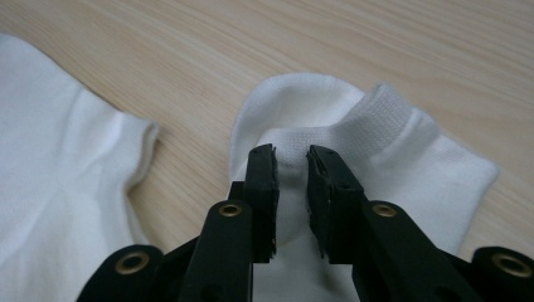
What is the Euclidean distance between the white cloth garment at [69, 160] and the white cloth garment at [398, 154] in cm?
14.7 centimetres
